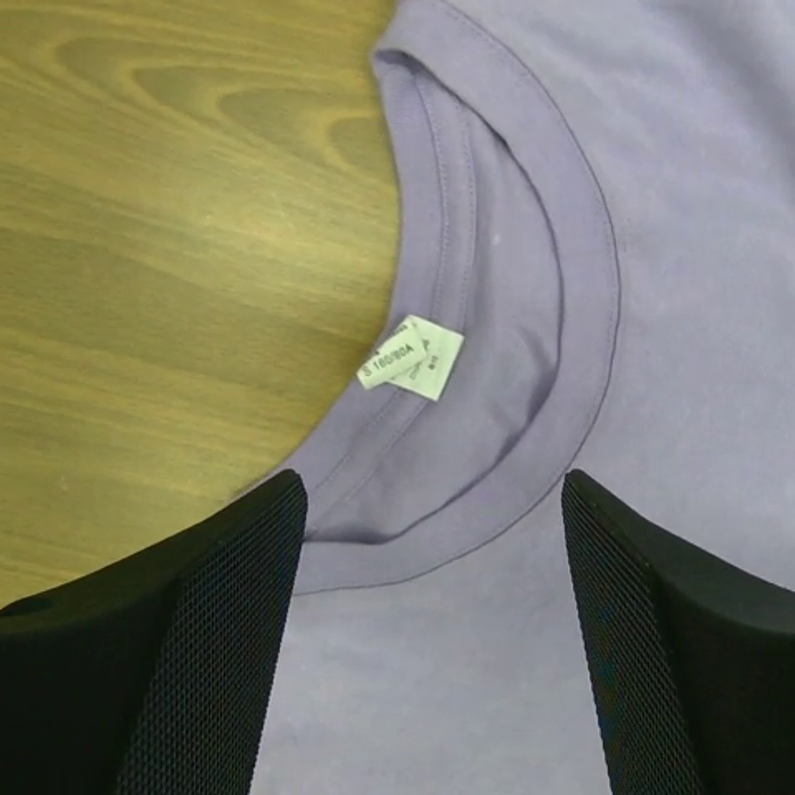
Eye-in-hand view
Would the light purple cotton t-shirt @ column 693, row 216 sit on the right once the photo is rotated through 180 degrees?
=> no
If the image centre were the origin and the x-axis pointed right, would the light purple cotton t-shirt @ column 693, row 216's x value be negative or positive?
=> positive
